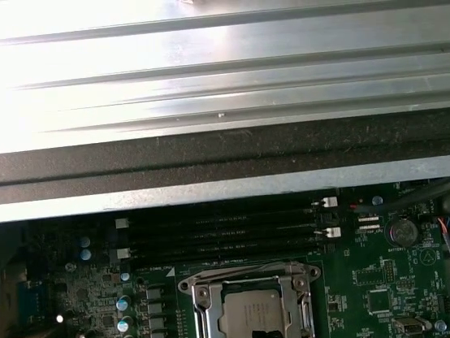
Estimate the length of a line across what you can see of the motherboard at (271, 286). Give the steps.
Actual size ≈ 30.6 cm
Edges: (18, 286), (445, 286)
Size in the image = 445 - 18 = 427 px
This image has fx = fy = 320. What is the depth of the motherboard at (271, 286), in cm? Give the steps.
Distance from the camera = focal length × actual size / size in the image = 320 × 30.6 / 427 = 22.9 cm
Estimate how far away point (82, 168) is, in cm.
8.5
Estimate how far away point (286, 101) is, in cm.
26.3
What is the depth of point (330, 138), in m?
0.09
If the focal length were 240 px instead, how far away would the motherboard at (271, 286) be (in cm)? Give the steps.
Distance from the camera = focal length × actual size / size in the image = 240 × 30.6 / 427 = 17.2 cm
